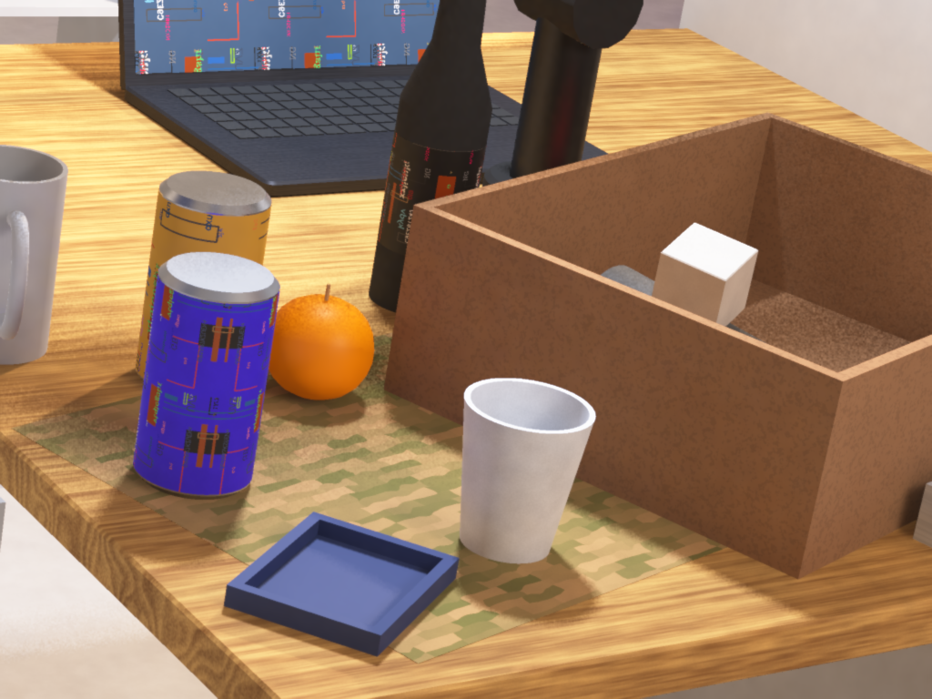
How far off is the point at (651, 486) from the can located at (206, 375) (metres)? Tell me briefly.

Somewhere around 0.28 m.

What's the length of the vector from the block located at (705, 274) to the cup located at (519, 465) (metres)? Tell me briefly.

It comes to 0.25 m.

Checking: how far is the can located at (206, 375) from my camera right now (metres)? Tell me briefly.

It's 1.55 m away.

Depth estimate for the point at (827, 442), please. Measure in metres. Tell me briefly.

1.58 m or so.

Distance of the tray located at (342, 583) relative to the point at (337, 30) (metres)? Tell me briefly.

I'd say 0.89 m.

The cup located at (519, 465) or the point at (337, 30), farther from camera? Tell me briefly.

The point at (337, 30), by depth.

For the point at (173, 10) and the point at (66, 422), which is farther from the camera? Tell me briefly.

It would be the point at (173, 10).

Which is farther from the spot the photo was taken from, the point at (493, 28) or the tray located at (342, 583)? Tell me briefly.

The more distant is the point at (493, 28).

